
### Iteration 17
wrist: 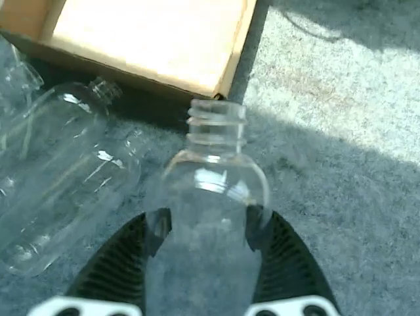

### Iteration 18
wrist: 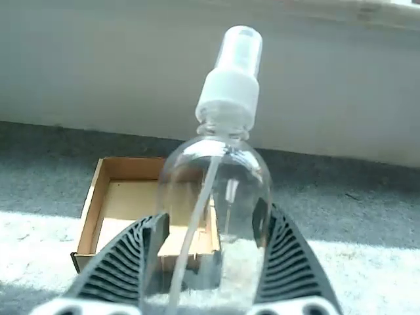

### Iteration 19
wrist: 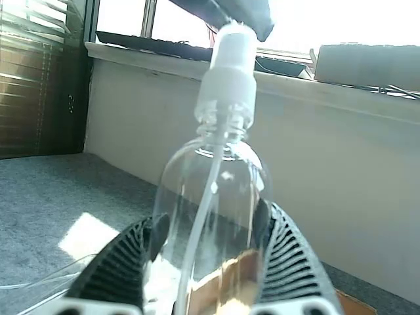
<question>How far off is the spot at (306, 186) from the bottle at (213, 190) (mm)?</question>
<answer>382</answer>
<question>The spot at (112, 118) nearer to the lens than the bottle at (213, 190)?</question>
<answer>no</answer>
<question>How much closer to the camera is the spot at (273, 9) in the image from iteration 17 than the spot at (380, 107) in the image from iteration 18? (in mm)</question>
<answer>237</answer>
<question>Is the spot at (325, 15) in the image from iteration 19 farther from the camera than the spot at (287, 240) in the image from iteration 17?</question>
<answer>yes</answer>
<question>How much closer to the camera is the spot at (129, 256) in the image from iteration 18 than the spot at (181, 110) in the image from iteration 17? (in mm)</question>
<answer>128</answer>
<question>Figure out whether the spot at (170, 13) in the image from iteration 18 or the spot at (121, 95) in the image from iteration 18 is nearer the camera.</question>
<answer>spot at (170, 13) in the image from iteration 18</answer>
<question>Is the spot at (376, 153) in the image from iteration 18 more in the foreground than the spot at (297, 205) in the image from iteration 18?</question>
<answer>no</answer>
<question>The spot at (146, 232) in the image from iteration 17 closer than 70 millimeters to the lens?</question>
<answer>no</answer>
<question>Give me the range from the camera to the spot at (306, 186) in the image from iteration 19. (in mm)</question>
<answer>475</answer>
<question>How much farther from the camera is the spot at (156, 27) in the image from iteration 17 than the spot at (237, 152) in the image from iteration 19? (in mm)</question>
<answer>103</answer>
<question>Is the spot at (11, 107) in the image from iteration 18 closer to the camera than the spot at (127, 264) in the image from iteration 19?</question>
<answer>no</answer>
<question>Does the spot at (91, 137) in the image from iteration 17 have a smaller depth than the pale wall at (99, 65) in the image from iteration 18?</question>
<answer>yes</answer>
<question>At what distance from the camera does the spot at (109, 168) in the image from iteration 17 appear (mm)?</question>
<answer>213</answer>
